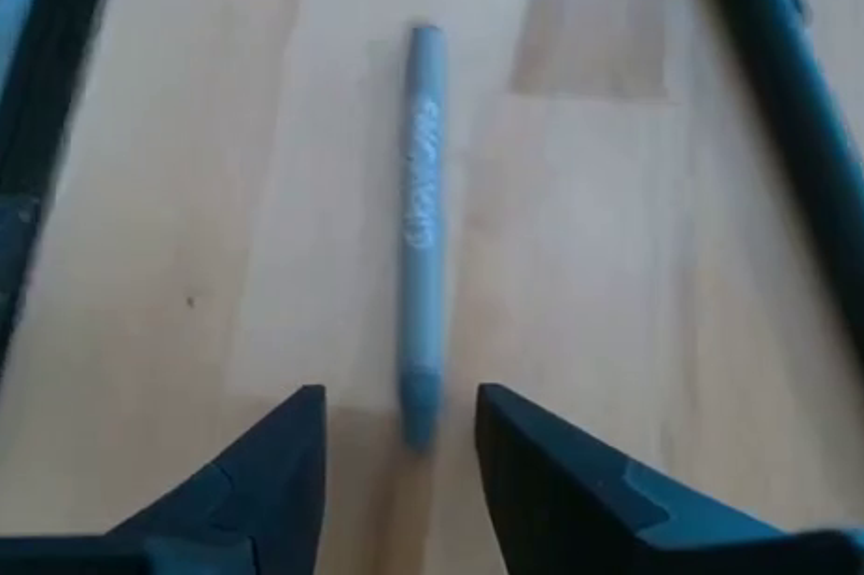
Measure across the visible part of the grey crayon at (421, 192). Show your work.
True span: about 8.7 cm
Endpoints: (420, 452), (422, 25)
Span in the image = sqrt((422 - 420)^2 + (452 - 25)^2) = 427 px
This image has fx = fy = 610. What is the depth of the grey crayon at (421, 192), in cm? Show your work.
Distance from the camera = focal length * true span / span in the image = 610 * 8.7 / 427 = 12.4 cm
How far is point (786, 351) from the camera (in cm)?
10.3
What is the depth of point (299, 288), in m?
0.120
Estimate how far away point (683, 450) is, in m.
0.102
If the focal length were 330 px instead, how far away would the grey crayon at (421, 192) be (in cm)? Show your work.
Distance from the camera = focal length * true span / span in the image = 330 * 8.7 / 427 = 6.7 cm
